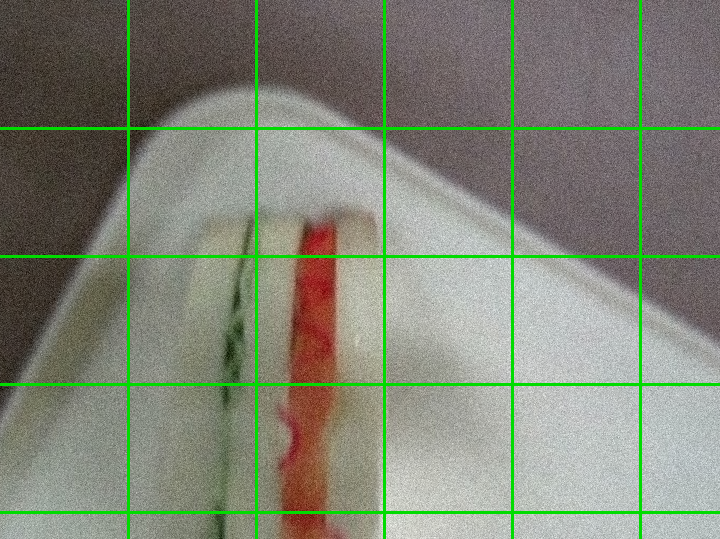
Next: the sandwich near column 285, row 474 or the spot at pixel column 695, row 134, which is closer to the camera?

the sandwich near column 285, row 474

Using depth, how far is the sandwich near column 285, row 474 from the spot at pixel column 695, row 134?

143 millimetres

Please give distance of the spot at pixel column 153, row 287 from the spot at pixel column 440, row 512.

108 millimetres

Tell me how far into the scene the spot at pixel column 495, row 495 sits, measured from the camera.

249 millimetres

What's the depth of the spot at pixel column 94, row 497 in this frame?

249 millimetres

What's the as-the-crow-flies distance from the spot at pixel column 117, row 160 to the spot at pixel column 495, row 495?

146 millimetres

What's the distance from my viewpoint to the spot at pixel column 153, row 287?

233 millimetres

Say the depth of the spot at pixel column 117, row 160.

226 millimetres

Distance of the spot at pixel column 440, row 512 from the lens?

250 millimetres

